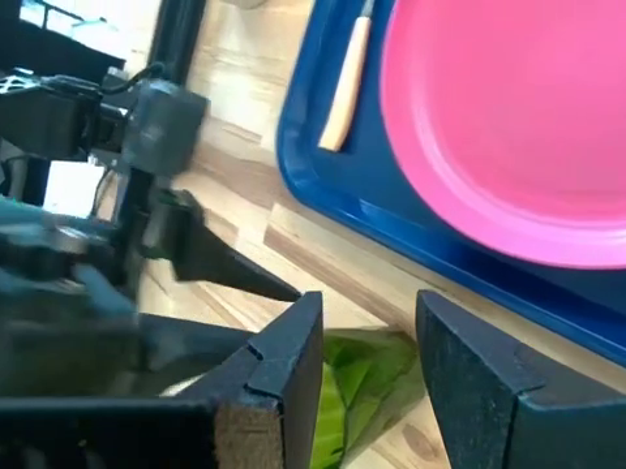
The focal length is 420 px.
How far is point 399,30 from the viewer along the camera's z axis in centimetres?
28.9

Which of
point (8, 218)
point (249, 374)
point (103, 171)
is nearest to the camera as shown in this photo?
point (249, 374)

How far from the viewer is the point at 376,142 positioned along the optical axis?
34.1cm

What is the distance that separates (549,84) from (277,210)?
25.8 cm

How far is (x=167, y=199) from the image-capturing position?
0.626 feet

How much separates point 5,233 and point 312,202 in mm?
234

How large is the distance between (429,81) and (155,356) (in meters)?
0.241

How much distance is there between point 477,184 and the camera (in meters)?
0.268

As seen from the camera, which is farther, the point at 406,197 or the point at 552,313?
the point at 406,197

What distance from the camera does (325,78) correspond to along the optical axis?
1.235 feet

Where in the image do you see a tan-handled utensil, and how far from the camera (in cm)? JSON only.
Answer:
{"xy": [346, 78], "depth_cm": 34.9}

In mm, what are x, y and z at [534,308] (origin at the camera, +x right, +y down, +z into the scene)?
(129, 43, 239)

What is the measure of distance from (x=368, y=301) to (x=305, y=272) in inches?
2.88

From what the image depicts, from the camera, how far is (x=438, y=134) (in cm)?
28.5

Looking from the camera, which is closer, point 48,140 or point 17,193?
point 48,140

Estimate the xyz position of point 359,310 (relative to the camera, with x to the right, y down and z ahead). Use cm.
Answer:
(3.9, 6.3, 34.8)

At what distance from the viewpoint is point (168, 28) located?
54.6cm

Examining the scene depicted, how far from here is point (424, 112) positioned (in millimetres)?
289
